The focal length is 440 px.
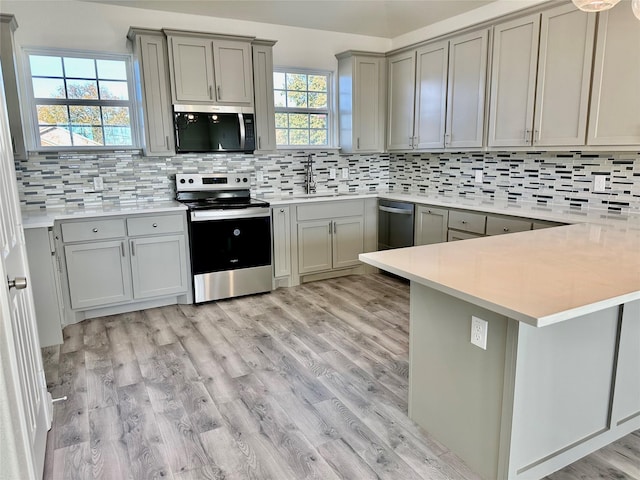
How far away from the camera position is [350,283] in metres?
4.54

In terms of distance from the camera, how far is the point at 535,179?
12.6 ft

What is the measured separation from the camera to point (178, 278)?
12.6 feet

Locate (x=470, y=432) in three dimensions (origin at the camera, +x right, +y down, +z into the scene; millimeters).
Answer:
(623, 797, 1836)

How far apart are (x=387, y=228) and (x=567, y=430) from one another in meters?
2.99

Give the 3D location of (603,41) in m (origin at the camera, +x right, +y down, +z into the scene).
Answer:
(1.91, -1.33, 2.98)

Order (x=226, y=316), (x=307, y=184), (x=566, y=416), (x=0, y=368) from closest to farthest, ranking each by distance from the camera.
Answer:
(x=0, y=368)
(x=566, y=416)
(x=226, y=316)
(x=307, y=184)

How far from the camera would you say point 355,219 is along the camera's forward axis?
15.3 ft

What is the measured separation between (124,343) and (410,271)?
91.3 inches

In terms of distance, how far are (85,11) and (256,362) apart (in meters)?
3.27

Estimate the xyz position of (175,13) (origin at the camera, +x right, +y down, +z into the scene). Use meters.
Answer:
(-1.32, -2.07, 4.06)

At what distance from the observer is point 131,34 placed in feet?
12.2

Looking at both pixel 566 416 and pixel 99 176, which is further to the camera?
pixel 99 176

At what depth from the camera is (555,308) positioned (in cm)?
133

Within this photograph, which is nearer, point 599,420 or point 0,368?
point 0,368

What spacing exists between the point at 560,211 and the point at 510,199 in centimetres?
70

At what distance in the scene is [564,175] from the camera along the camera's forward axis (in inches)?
142

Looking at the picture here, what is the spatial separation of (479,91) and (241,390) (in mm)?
3137

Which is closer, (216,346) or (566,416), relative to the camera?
(566,416)

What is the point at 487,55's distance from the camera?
3.76 m

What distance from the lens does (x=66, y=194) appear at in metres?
3.83

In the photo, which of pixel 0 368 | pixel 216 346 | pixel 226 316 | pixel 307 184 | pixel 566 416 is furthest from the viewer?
pixel 307 184

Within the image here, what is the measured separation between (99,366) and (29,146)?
2060 mm
